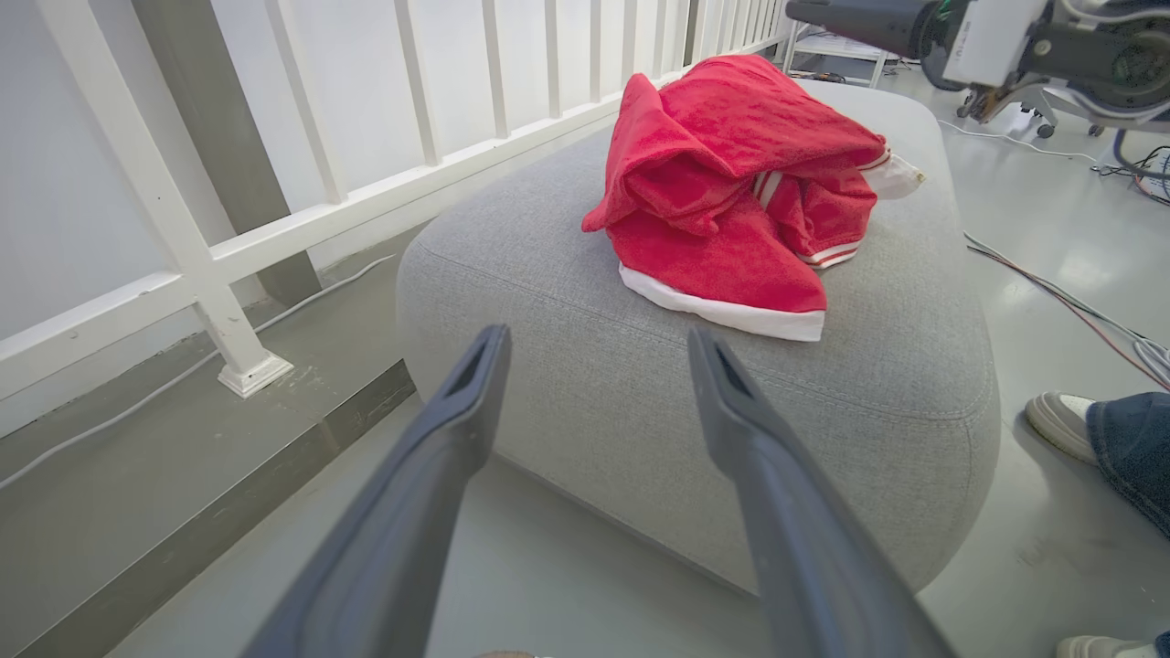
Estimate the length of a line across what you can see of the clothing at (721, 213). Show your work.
Actual size: about 19.2 cm
Opposite edges: (661, 307), (803, 88)
Size in the image = sqrt((803 - 661)^2 + (307 - 88)^2) = 261 px
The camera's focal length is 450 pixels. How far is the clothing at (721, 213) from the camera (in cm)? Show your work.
Depth = focal length * actual size / size in the image = 450 * 19.2 / 261 = 33.1 cm
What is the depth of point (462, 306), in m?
0.42
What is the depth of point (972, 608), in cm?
47.5
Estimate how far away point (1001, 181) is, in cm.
154.7
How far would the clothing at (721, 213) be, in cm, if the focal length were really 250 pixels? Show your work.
Depth = focal length * actual size / size in the image = 250 * 19.2 / 261 = 18.4 cm
